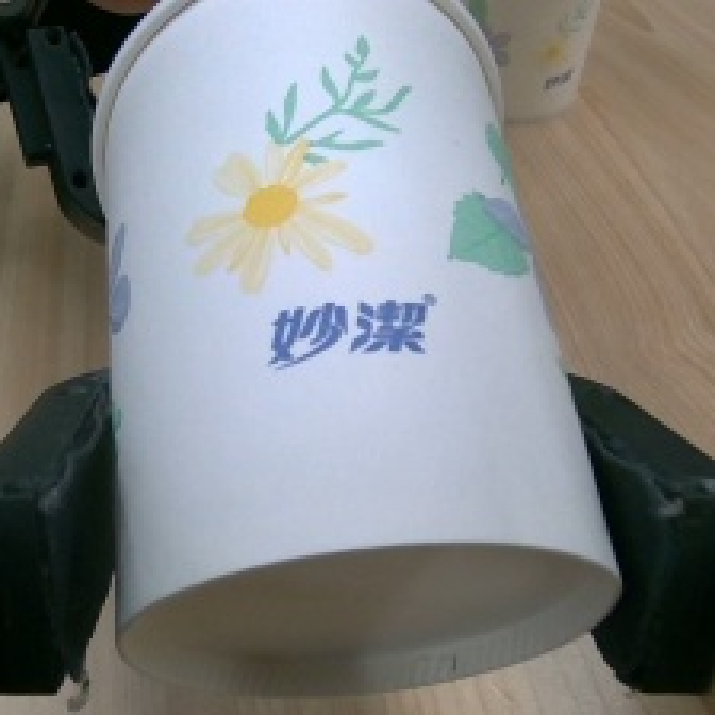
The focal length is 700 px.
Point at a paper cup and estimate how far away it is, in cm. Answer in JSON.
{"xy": [365, 547], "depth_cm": 6.2}
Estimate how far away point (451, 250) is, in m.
0.08
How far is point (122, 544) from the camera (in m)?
0.08
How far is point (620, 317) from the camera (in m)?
0.25
